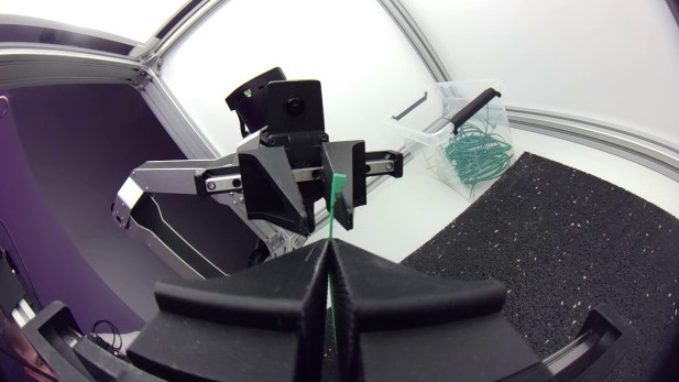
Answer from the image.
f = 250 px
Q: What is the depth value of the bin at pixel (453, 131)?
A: 34.3 cm
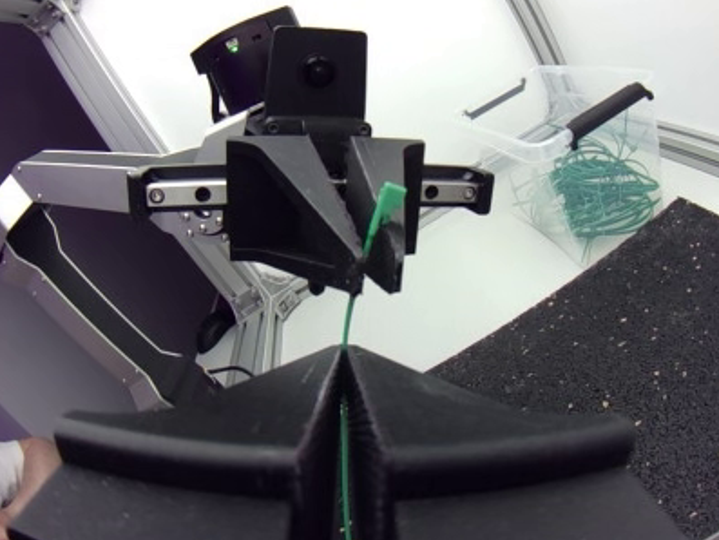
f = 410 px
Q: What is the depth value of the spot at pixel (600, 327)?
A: 34.2 cm
